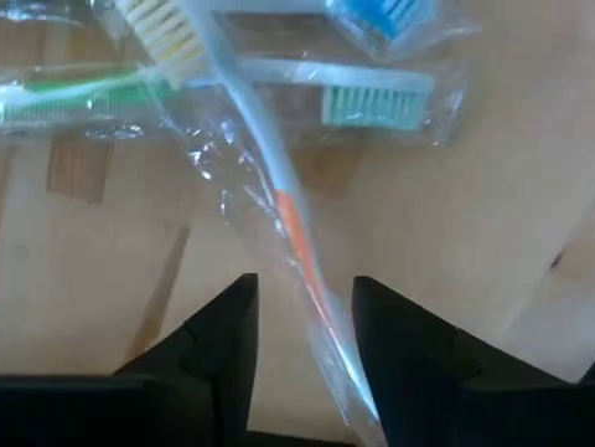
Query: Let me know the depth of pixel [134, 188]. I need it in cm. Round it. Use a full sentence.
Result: Relative to the camera, pixel [134, 188] sits at a depth of 11 centimetres.
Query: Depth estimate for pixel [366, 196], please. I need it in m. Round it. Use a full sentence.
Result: The distance between the lens and pixel [366, 196] is 0.13 metres.
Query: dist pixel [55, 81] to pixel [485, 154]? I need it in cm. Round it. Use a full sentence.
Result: Going straight from pixel [55, 81] to pixel [485, 154] covers 13 centimetres.
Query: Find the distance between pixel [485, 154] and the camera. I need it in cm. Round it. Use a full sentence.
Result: The range from the camera to pixel [485, 154] is 14 centimetres.
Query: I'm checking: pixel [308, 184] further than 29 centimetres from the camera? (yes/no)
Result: No.
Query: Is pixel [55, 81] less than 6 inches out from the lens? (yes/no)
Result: Yes.
